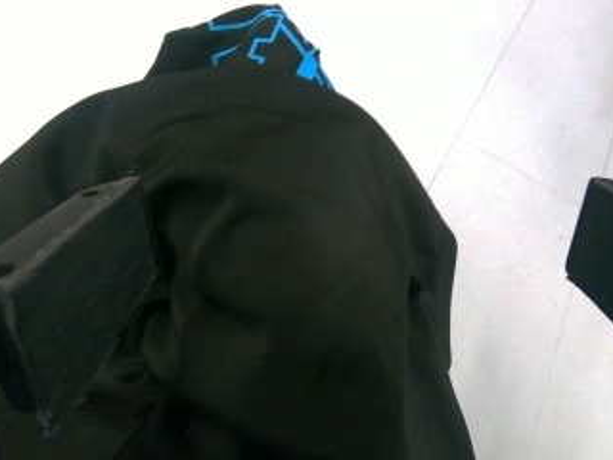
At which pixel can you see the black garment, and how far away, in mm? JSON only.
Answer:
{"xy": [295, 288], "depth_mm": 109}

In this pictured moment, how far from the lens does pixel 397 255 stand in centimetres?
13.7

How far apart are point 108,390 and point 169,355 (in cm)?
2.3

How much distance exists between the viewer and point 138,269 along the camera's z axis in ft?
0.274

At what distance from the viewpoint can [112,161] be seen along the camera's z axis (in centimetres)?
13.0

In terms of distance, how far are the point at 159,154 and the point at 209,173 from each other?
19mm

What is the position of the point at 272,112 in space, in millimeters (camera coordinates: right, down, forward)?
(-11, -39, 139)

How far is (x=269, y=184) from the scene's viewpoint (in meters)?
0.119

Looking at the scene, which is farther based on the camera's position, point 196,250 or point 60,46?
point 60,46

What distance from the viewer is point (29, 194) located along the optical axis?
0.440 ft

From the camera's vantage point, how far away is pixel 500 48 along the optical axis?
29.7 cm

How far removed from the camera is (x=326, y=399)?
10.2cm

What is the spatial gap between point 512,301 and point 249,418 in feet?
0.501

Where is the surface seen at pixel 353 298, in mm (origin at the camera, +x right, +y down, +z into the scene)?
(13, 19, 113)

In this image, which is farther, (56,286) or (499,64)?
(499,64)

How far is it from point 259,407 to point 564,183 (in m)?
0.230

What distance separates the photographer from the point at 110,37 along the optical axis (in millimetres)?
254

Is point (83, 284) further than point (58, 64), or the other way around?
point (58, 64)
